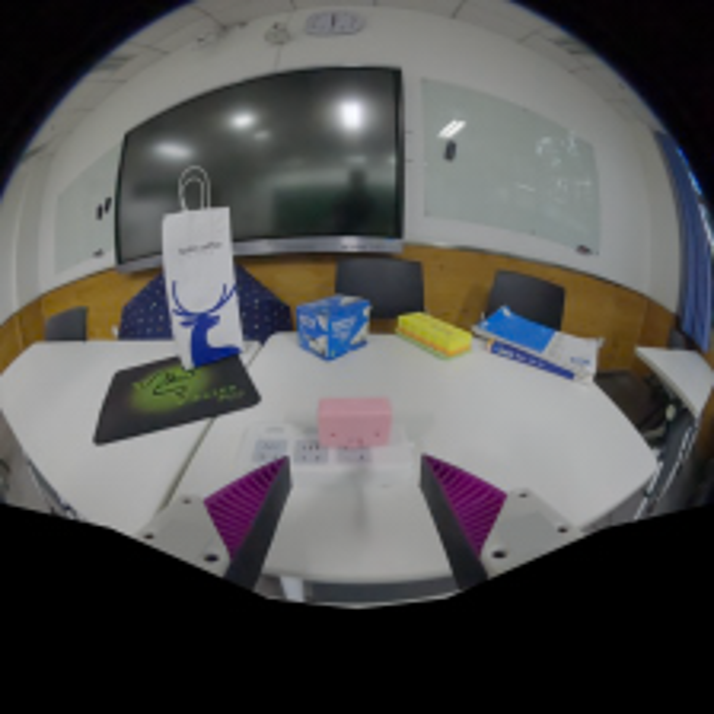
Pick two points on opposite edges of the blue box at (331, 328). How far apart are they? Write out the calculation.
Real size: about 13.6 cm
Edge pixels: (298, 328), (368, 328)
Size in the image = 368 - 298 = 70 px
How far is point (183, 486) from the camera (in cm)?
23.6
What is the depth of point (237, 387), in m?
0.417
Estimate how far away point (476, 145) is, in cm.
112.9
